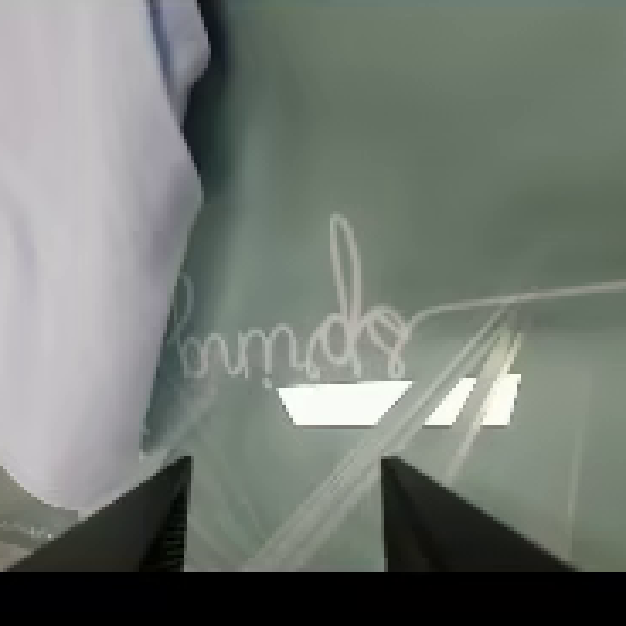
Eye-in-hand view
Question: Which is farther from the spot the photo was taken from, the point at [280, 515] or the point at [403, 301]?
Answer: The farther one is the point at [280, 515].

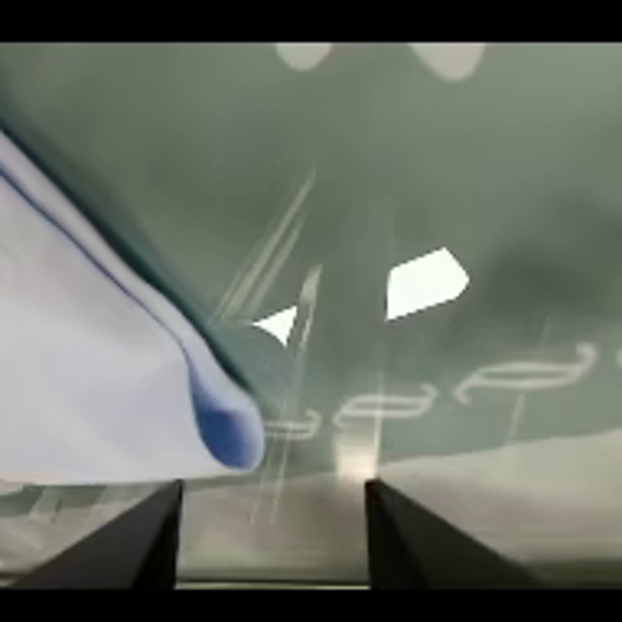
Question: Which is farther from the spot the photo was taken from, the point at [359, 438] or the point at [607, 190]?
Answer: The farther one is the point at [359, 438].

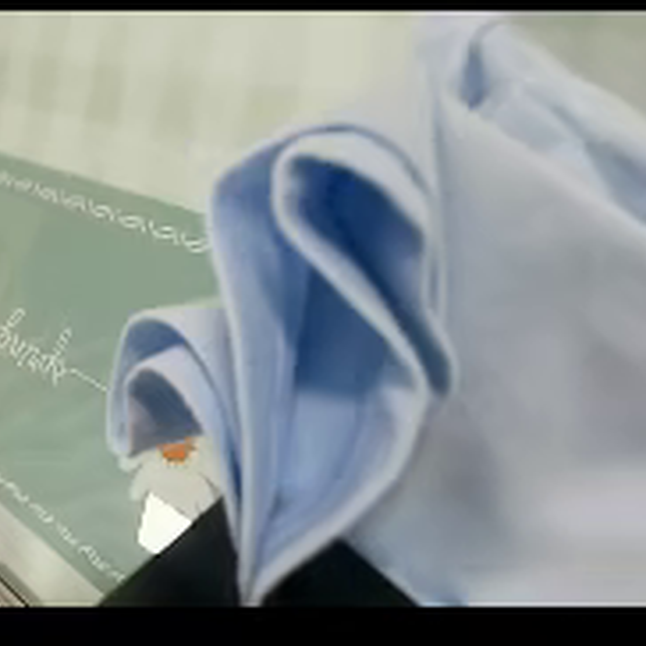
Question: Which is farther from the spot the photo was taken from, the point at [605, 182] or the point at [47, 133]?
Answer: The farther one is the point at [47, 133].

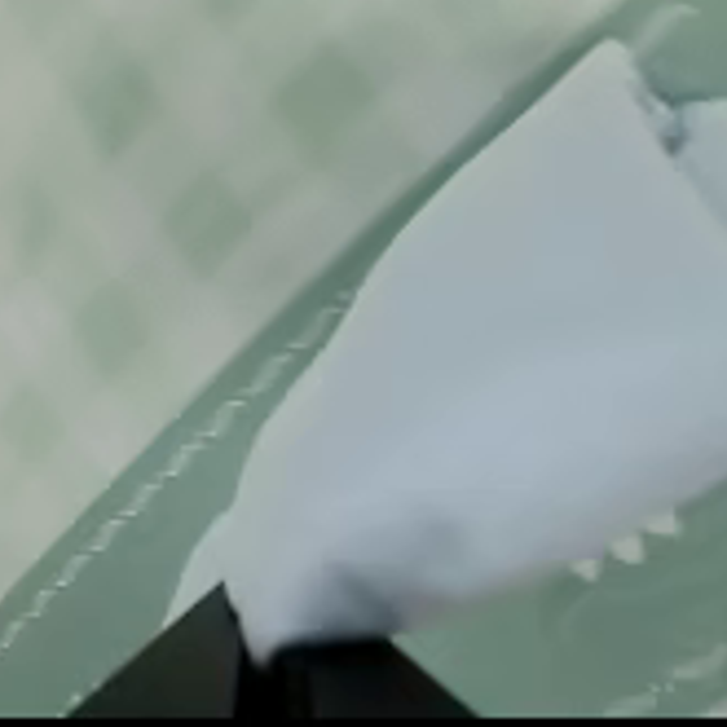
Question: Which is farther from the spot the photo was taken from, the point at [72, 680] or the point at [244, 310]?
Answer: The farther one is the point at [72, 680].

